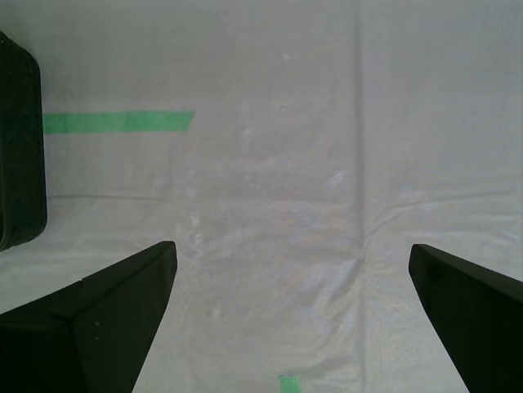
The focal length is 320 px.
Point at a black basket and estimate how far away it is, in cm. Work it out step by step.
Position in the image: (19, 148)
Edge pixels: (23, 49), (23, 242)
Apparent span = 242 - 49 = 193 px
Real span ≈ 16.9 cm
Distance from the camera = focal length × real span / apparent span = 320 × 16.9 / 193 = 28.0 cm
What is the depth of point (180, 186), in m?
0.306
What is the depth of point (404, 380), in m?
0.333
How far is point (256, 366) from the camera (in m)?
0.319
